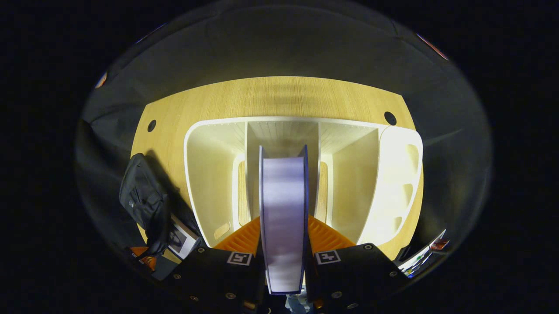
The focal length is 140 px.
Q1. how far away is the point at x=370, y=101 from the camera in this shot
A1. 31.8 cm

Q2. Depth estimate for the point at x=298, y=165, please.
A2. 11.6 cm

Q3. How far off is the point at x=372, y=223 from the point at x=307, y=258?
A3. 14.5 cm

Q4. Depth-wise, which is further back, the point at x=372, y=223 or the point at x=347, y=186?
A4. the point at x=347, y=186

